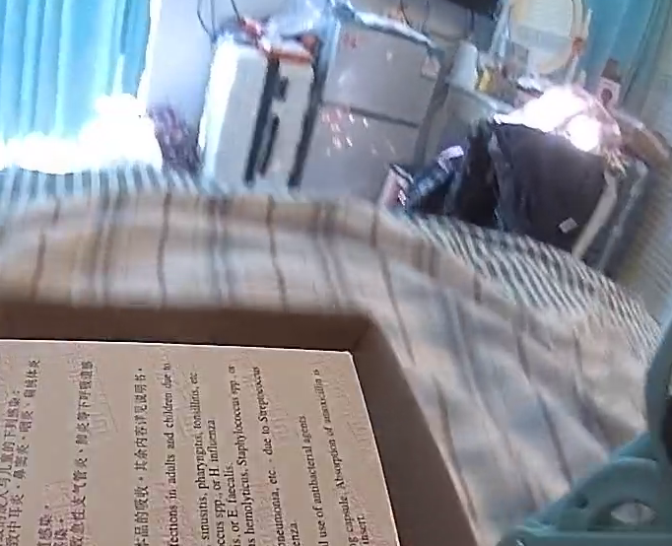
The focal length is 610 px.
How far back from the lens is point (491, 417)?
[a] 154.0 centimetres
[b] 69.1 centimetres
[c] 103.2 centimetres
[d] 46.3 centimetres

d

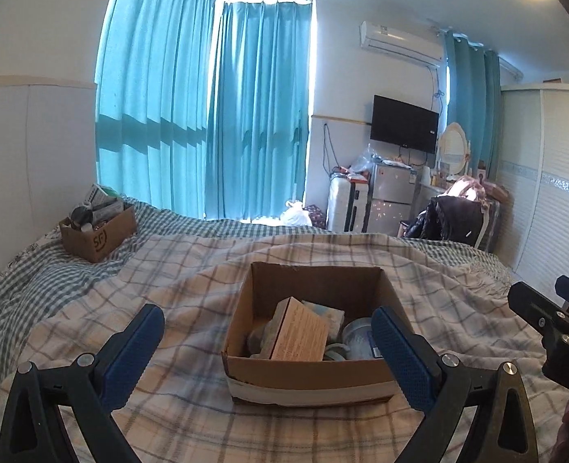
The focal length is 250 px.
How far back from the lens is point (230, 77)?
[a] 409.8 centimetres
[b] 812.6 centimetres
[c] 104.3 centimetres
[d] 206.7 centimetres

d

